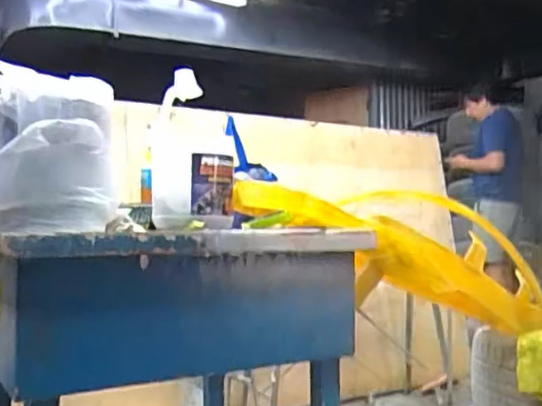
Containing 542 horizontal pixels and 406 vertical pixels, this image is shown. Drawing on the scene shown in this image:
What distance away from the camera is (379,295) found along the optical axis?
2553 mm

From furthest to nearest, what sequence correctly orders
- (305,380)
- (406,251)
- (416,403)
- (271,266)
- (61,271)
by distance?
(416,403) > (305,380) > (406,251) > (271,266) > (61,271)

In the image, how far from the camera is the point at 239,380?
2.156 metres

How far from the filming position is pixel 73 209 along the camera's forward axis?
926 millimetres

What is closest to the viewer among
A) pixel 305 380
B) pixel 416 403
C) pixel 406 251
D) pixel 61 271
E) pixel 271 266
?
pixel 61 271

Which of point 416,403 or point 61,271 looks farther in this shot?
point 416,403

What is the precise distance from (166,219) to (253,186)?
171 millimetres

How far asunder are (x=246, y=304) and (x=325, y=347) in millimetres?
163

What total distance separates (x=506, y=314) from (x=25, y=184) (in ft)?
3.421

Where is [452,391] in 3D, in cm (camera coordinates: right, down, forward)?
(78.2, 81.5, 262.0)

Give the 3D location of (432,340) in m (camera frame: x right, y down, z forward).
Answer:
(0.646, 0.550, 2.432)

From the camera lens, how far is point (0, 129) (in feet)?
3.075

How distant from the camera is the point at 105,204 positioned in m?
0.977

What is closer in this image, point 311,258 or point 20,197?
point 20,197

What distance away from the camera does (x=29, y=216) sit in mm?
918

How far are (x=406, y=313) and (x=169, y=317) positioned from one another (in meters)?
1.725

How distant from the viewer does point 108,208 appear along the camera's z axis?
3.245ft

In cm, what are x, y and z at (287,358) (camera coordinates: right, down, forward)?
(2.8, 25.8, 101.9)

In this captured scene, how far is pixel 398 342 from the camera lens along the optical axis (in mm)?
2490

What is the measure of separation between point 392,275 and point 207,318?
50.0cm

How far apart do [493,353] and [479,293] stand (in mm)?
212

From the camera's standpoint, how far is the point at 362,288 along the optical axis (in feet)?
4.228

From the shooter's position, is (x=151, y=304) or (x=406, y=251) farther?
(x=406, y=251)
